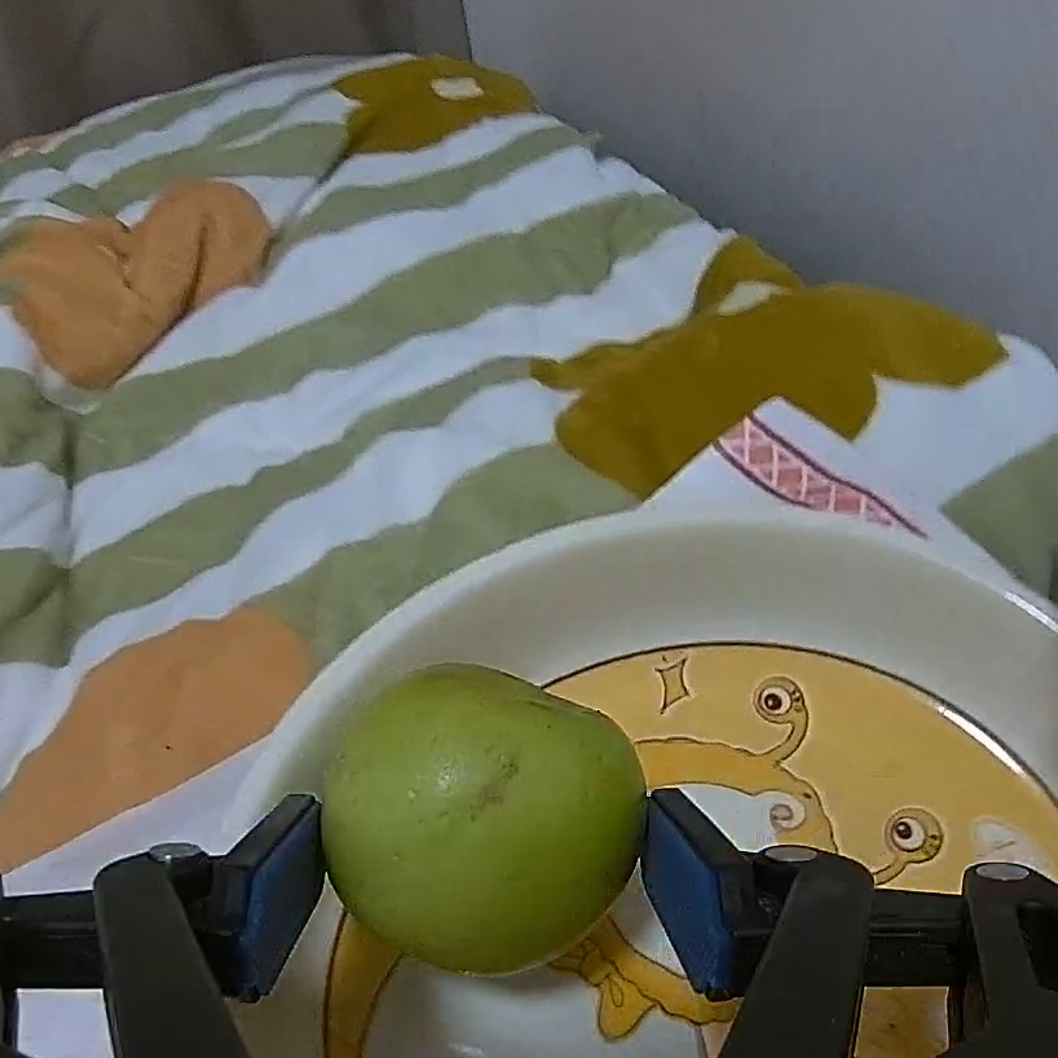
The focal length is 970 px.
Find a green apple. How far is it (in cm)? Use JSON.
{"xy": [484, 818], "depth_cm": 13.4}
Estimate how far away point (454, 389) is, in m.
0.536
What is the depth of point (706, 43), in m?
0.762
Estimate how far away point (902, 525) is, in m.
0.246
